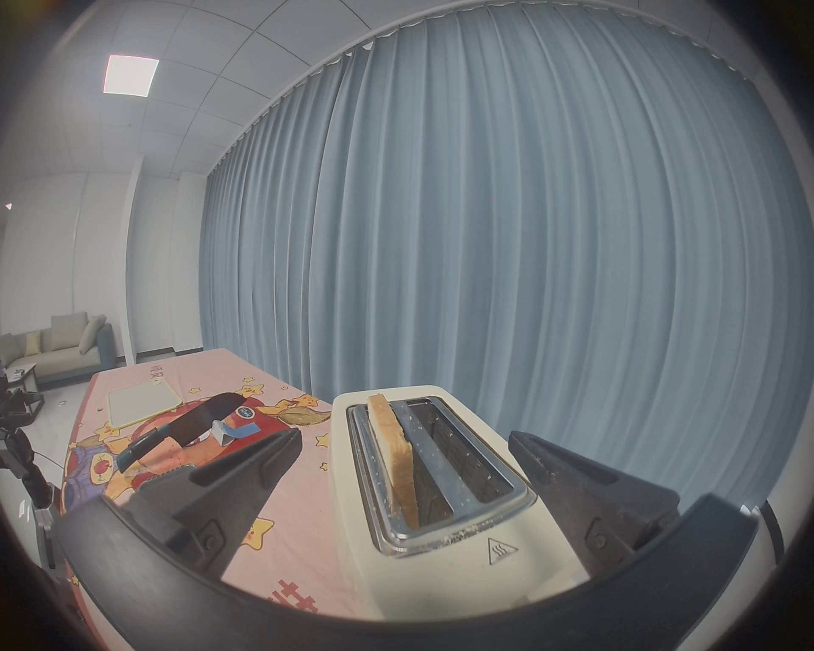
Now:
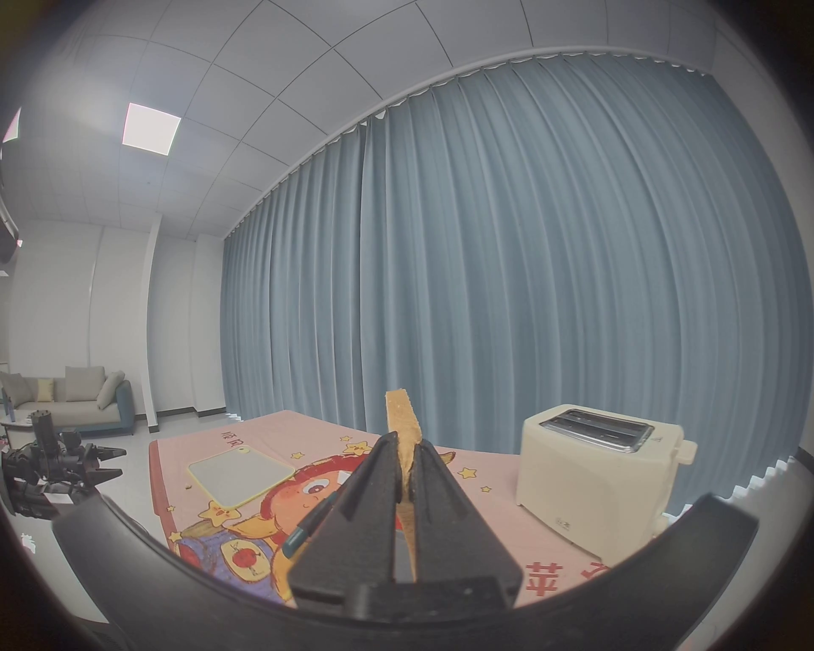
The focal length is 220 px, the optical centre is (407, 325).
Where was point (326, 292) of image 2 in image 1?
[286, 230]
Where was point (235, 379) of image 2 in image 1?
[210, 320]
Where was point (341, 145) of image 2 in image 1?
[322, 76]
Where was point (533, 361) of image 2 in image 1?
[482, 324]
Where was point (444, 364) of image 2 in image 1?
[386, 314]
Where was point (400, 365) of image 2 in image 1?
[344, 311]
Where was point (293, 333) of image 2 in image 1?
[256, 273]
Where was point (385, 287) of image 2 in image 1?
[339, 227]
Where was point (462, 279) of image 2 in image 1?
[415, 220]
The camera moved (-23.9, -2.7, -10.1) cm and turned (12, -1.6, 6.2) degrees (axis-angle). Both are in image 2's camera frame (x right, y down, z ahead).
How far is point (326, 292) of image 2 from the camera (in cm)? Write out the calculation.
In image 1: (286, 230)
Lens distortion: too large to triangulate
Depth ~ 149.3 cm
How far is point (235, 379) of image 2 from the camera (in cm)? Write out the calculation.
In image 1: (210, 320)
Lens distortion: too large to triangulate
Depth ~ 245.1 cm
